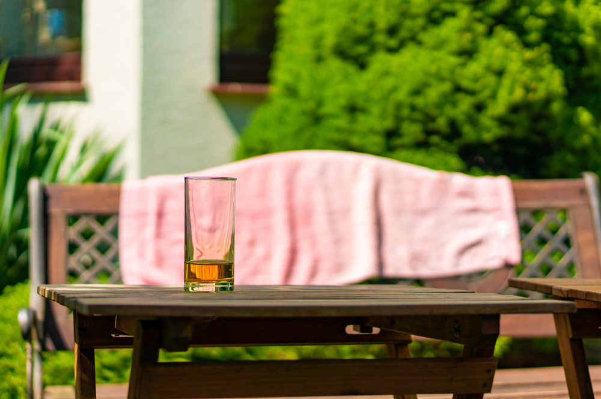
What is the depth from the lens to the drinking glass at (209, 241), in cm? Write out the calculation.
Opposite edges: (210, 177), (209, 291)
Physical span across the line of sight ≈ 23.4 cm
Apparent span = sqrt((210 - 209)^2 + (291 - 177)^2) = 114 px
Focal length ≈ 660 px
Distance from the camera = focal length * physical span / apparent span = 660 * 23.4 / 114 = 135.5 cm
